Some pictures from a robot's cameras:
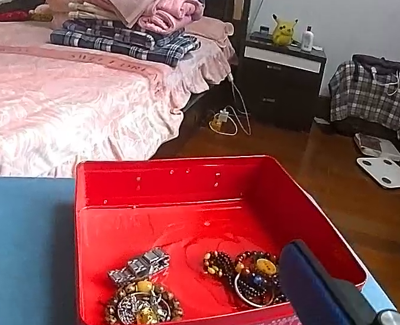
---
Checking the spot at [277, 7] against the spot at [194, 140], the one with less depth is the spot at [194, 140].
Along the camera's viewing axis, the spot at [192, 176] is 0.45m out.
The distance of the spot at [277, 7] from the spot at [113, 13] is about 1.32m.
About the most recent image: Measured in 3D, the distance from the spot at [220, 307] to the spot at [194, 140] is 1.54m.
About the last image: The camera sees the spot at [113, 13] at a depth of 1.33m.
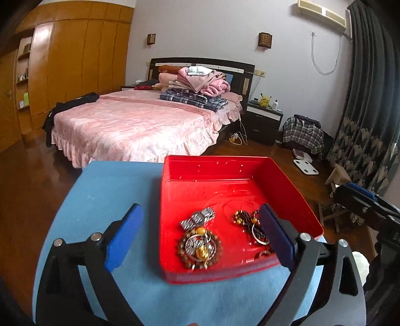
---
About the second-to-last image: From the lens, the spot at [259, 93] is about 2.09m away.
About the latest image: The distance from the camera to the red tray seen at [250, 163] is 0.35m.
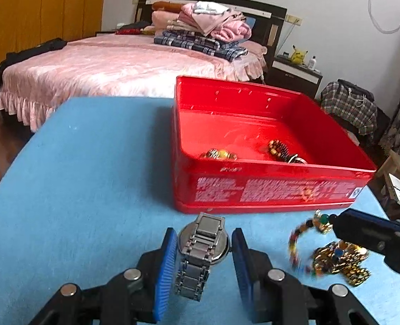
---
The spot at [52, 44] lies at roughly 1.23m from the camera.
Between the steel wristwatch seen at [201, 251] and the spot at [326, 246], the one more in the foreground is the steel wristwatch seen at [201, 251].
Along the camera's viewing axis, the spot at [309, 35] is 1.77m out.
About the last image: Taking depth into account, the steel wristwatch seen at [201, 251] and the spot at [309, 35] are 2.46m apart.
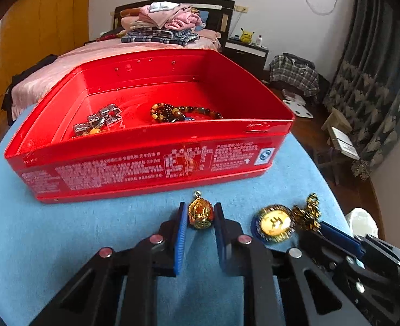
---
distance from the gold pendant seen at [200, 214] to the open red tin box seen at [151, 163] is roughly 0.05m
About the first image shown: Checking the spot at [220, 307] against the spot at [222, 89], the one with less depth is the spot at [220, 307].
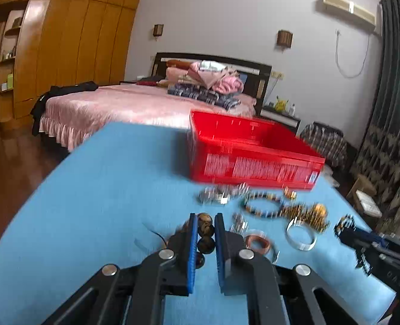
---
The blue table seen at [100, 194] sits 0.22m from the camera.
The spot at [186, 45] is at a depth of 2.55m.
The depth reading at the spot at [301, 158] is 0.27m.
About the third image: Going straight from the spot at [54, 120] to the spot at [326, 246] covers 0.44m.
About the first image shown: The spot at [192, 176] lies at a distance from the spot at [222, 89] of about 1.71m.
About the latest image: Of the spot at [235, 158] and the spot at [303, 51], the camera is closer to the spot at [235, 158].
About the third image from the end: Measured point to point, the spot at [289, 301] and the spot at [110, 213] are 0.18m apart.
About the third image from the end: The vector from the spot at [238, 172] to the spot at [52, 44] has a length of 1.88m.
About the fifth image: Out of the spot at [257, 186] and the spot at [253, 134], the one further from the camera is the spot at [253, 134].
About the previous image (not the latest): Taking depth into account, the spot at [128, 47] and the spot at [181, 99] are 1.02m apart.
